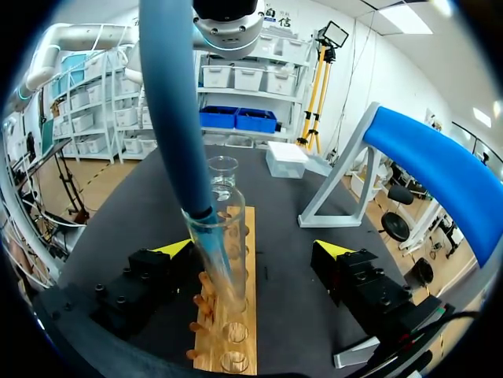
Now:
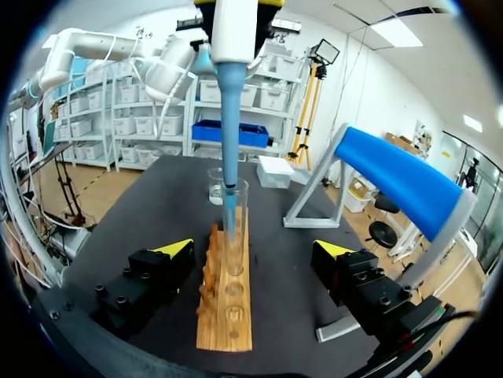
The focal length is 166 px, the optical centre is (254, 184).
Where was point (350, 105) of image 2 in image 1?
[360, 90]
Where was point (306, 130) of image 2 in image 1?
[316, 115]
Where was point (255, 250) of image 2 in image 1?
[264, 257]
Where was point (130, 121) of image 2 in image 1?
[132, 112]
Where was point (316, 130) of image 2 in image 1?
[326, 115]
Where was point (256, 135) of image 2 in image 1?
[264, 121]
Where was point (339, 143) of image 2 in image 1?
[369, 126]
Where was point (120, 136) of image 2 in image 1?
[122, 127]
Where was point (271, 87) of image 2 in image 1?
[278, 71]
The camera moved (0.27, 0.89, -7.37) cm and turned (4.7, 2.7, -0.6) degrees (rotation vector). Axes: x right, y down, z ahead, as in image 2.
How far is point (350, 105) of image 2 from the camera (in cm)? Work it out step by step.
Same point in image 1: (360, 90)
Lens distortion: too large to triangulate
Estimated depth ~ 213.8 cm
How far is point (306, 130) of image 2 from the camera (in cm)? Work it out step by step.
Same point in image 1: (316, 115)
Lens distortion: too large to triangulate
Estimated depth ~ 186.7 cm
